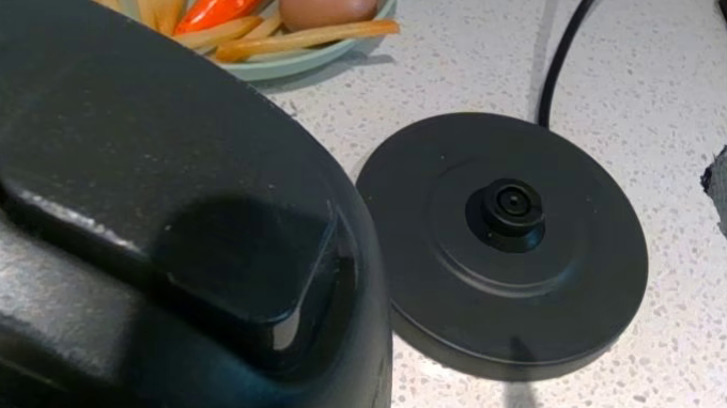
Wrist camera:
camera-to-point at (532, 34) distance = 16.9 in
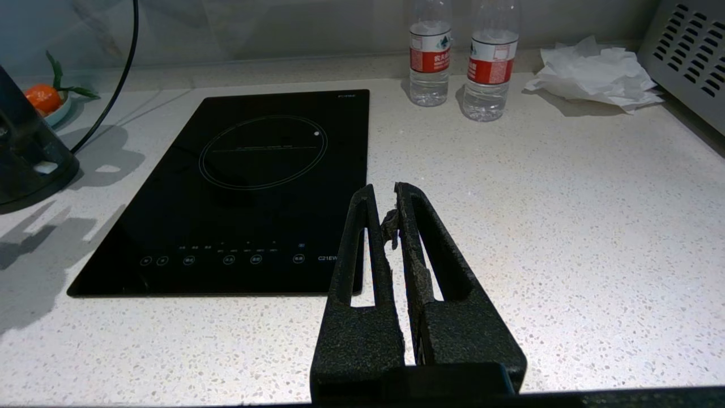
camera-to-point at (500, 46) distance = 19.8 in
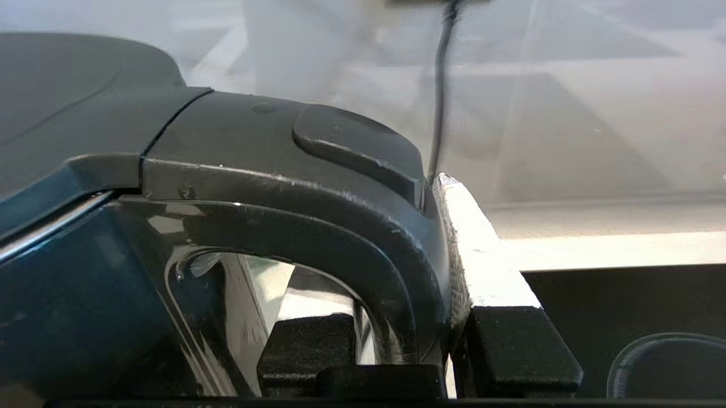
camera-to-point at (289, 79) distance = 14.0 in
